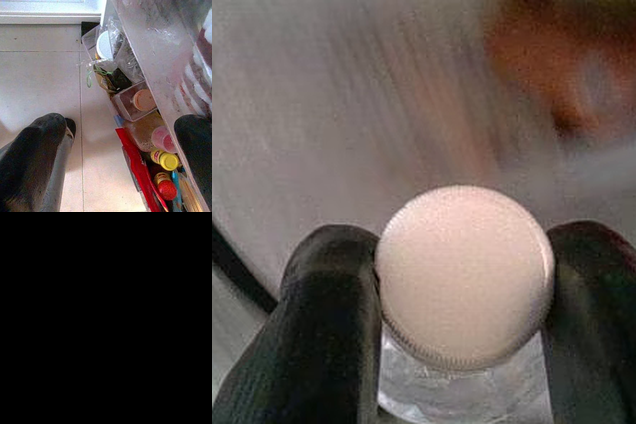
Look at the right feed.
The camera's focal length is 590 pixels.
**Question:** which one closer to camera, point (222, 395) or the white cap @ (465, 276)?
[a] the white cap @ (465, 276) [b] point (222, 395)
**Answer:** b

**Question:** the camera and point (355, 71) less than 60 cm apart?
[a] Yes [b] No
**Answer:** a

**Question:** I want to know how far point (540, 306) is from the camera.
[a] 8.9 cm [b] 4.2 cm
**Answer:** a

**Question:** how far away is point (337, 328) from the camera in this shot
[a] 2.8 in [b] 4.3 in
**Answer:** a

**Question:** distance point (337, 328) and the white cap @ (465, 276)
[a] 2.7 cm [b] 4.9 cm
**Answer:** a

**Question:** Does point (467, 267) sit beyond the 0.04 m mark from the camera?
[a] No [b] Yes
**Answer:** b

